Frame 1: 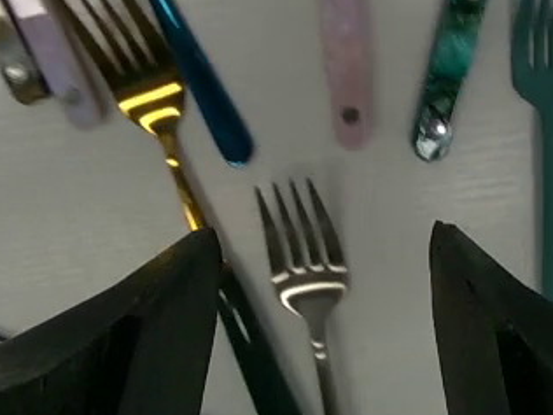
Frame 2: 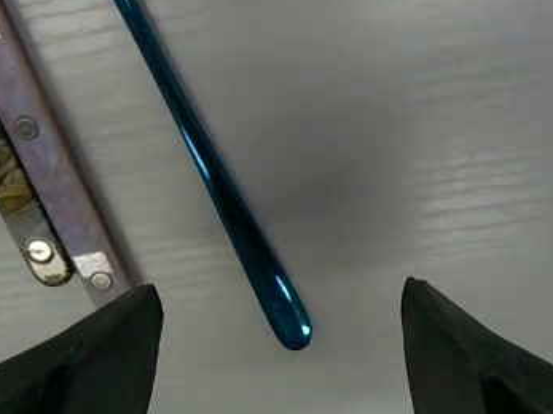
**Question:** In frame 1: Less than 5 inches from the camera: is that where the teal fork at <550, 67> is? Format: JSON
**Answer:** {"result": false}

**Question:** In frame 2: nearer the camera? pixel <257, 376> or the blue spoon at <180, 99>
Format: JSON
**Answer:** {"result": "blue spoon at <180, 99>"}

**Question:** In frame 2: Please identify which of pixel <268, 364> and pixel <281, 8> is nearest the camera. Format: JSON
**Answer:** {"result": "pixel <281, 8>"}

